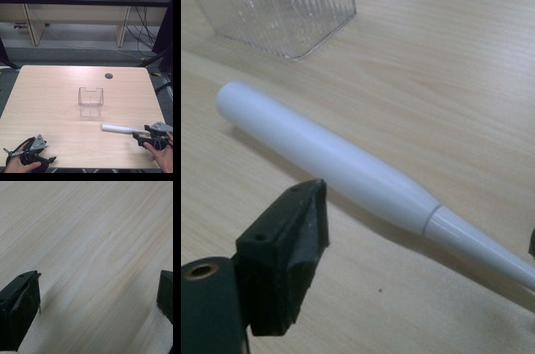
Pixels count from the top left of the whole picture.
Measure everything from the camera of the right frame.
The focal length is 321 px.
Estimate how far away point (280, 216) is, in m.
0.074
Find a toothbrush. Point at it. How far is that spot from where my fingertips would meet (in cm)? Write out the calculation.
Where the fingertips would meet: pixel (428, 201), depth ≈ 11.2 cm
Toothbrush: pixel (342, 167), depth ≈ 15.7 cm
Forward = object depth - fingertip depth = 15.7 - 11.2 = 4.5 cm
Right of the fingertips ≈ -3.8 cm
Down from the fingertips ≈ -1.3 cm
Straight-line distance = √(forward² + right² + down²) = √(4.5² + (-3.8)² + (-1.3)²) = 6.0 cm
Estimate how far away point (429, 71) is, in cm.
22.5
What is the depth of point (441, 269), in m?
0.145
